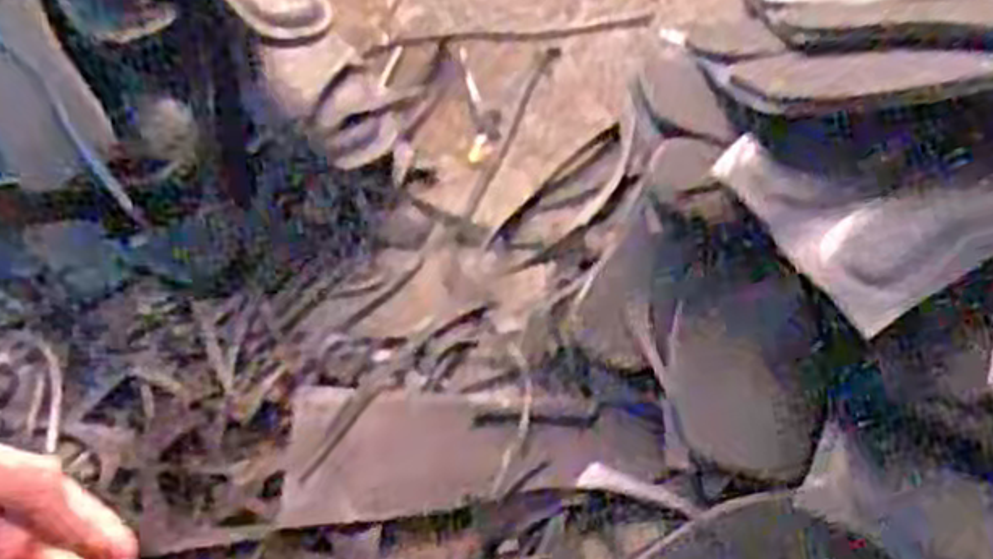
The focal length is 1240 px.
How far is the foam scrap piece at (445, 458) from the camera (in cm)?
74.4
